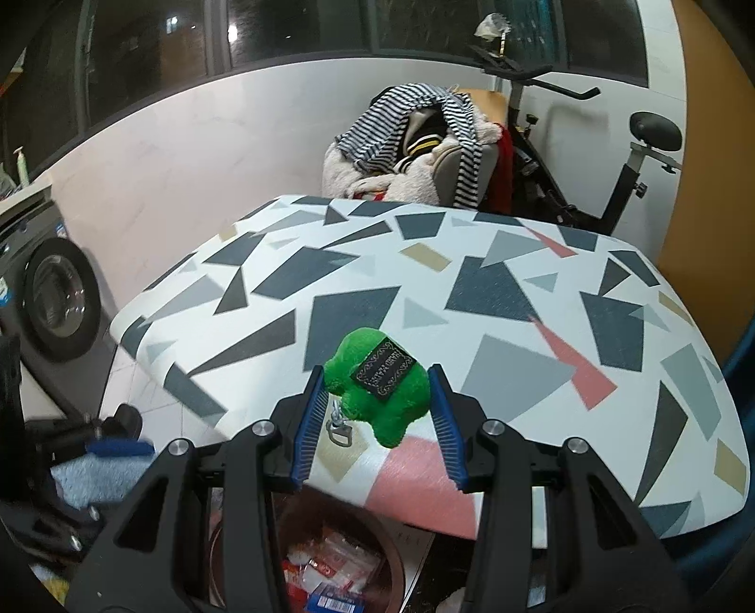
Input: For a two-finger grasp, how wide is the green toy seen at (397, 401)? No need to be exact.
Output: 4 centimetres
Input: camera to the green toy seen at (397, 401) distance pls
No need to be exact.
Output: 11 centimetres
